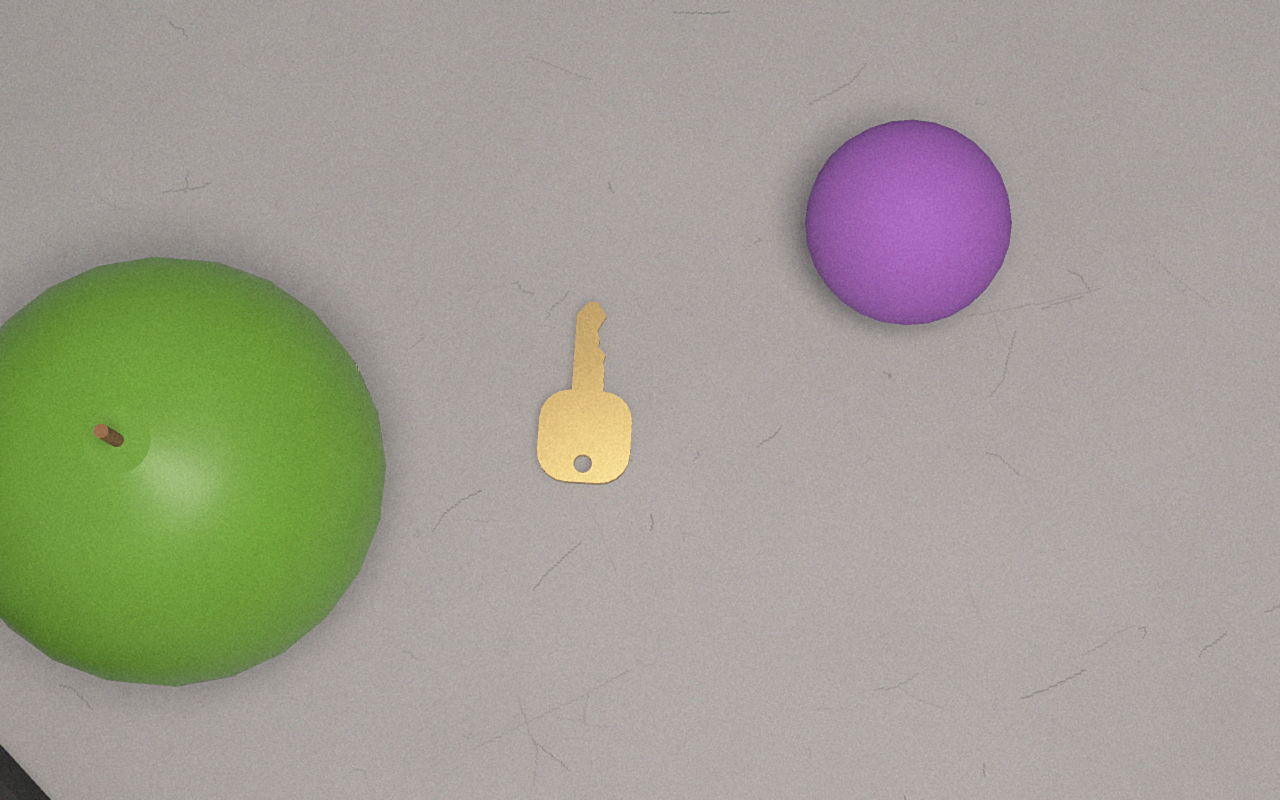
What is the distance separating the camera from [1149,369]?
1.375 feet

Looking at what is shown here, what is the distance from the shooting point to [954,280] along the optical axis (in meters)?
0.387

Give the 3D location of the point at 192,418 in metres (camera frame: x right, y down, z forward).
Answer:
(-0.079, 0.003, 0.341)

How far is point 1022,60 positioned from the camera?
0.432 m

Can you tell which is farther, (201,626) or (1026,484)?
(1026,484)

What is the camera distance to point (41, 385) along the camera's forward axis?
0.343 m

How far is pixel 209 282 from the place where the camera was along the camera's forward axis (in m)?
0.359

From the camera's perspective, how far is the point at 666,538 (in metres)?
0.413

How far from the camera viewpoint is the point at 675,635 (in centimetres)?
40.9

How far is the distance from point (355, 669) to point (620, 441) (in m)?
0.074

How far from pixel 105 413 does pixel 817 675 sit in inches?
6.25

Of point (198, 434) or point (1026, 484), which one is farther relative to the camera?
point (1026, 484)

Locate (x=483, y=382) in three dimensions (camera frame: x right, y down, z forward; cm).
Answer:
(-3.4, -0.4, 41.9)

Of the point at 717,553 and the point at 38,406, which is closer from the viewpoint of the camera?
the point at 38,406

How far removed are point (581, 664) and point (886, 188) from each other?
11.9 centimetres

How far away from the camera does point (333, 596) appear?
0.369 meters

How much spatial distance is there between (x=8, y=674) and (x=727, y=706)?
0.153m
